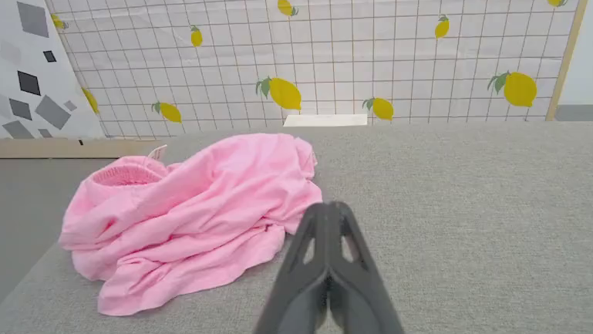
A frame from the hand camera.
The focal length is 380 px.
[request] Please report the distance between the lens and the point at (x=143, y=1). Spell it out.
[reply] ninety centimetres
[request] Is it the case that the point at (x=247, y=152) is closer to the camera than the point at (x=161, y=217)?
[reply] nope
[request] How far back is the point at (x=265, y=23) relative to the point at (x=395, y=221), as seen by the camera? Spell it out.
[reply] fifty-nine centimetres
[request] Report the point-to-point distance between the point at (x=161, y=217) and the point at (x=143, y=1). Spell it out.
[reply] eighty-one centimetres
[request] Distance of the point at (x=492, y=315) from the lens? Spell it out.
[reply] twenty-three centimetres
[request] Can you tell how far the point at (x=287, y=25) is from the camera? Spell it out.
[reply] eighty-nine centimetres
